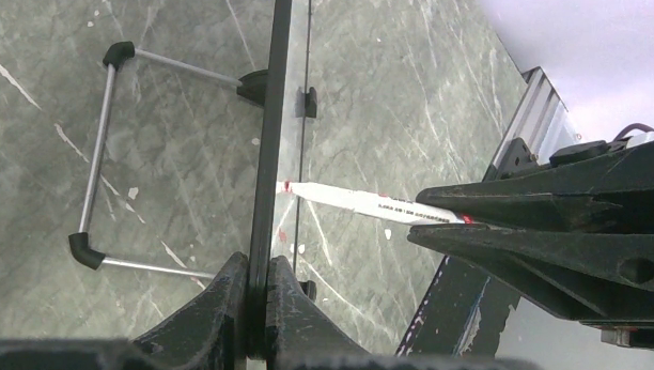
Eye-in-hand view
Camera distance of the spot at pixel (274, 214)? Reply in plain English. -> About 0.133 m from the camera.
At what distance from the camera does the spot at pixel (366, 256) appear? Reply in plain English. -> It's roughly 0.420 m from the lens.
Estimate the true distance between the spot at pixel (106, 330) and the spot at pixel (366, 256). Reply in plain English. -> Around 0.232 m.
